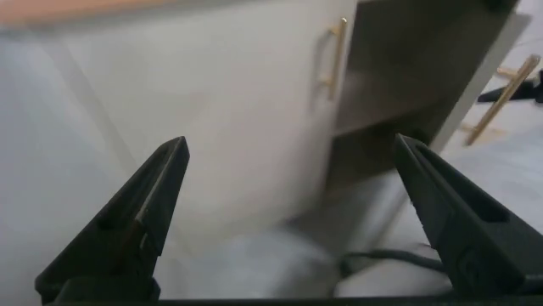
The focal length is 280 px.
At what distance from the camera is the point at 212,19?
0.324 m

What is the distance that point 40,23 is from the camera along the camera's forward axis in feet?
0.860

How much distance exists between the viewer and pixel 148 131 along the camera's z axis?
0.397 m

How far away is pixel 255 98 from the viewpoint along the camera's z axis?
1.427 ft

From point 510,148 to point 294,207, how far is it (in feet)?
3.067

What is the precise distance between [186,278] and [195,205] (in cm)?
36.0

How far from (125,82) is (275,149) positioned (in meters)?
0.291

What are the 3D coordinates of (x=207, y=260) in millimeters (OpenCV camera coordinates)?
(-196, 322, 847)

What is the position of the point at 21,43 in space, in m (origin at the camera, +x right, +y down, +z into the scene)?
(-0.241, -0.107, 0.265)

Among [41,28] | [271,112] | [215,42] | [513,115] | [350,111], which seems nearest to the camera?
[41,28]

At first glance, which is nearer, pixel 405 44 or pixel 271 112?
pixel 271 112

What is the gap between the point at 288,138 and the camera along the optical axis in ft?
1.772

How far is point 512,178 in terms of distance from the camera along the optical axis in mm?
1003

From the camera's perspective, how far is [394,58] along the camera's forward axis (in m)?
0.843

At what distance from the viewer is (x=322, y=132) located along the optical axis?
1.873 feet

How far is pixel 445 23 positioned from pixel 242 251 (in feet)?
2.749

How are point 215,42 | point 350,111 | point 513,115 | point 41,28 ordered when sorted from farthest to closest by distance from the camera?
point 513,115
point 350,111
point 215,42
point 41,28

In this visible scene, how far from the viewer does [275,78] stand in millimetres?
423

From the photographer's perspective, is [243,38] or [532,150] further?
[532,150]

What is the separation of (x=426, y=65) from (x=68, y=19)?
812 millimetres

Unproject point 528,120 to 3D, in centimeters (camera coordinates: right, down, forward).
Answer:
(97.3, -13.2, 103.7)

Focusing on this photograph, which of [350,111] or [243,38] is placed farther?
[350,111]

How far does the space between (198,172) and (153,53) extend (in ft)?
0.763
